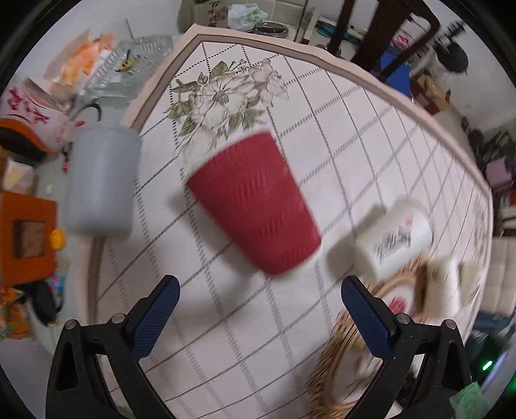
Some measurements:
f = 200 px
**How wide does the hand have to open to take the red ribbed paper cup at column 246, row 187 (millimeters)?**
Around 71 mm, I'd say.

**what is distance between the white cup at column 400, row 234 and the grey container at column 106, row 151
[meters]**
approx 0.302 m

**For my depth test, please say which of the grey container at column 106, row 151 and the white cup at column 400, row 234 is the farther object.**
The white cup, it's more distant.

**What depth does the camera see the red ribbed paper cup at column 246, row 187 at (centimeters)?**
About 14.9 cm.

